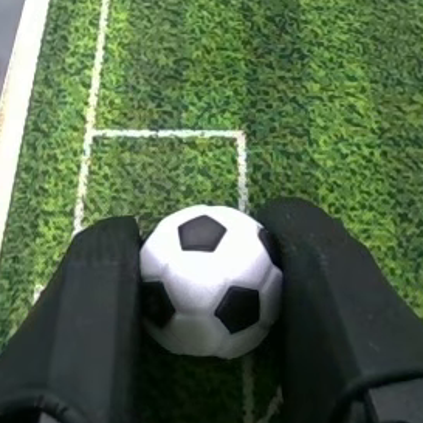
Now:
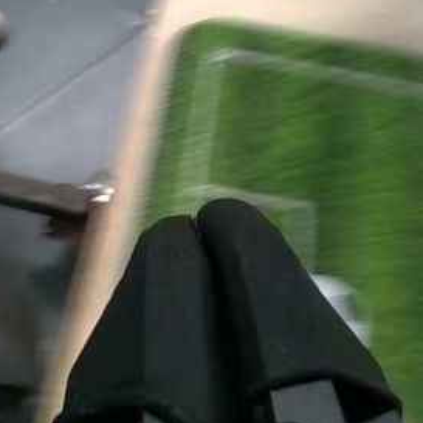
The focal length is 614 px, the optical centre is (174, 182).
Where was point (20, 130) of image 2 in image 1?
hidden
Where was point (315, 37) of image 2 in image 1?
out of view
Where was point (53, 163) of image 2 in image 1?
hidden
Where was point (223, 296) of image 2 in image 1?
on the gripper
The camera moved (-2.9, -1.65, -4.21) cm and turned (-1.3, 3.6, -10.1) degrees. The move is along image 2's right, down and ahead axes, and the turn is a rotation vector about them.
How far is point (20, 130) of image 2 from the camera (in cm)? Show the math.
In image 1: hidden, so can't triangulate
Depth by eye ≈ 89.4 cm
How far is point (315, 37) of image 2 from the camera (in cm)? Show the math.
In image 1: out of view, so can't triangulate
Depth by eye ≈ 19.1 cm
